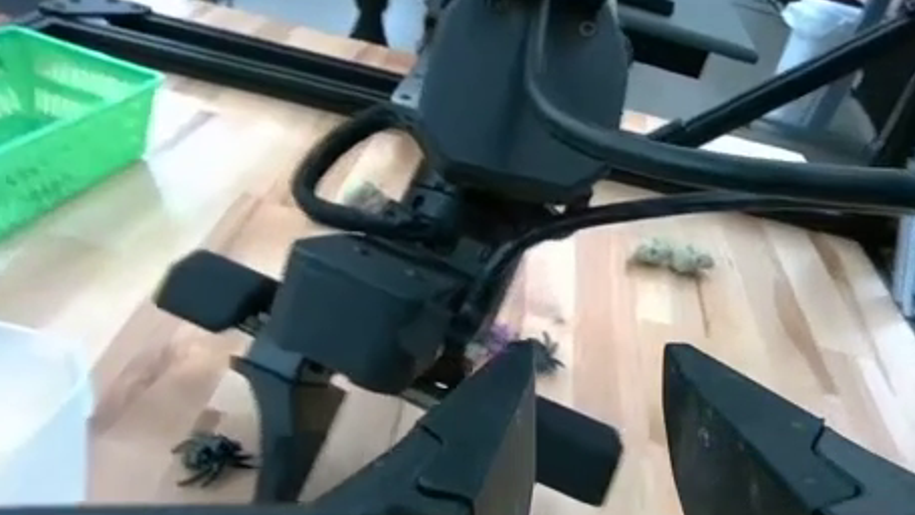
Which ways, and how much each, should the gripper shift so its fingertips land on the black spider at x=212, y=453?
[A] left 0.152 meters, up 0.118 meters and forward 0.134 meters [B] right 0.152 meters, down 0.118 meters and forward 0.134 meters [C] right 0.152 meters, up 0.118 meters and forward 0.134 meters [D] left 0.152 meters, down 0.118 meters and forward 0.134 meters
D
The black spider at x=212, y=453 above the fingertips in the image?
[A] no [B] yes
A
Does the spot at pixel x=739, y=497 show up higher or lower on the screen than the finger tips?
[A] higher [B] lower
B
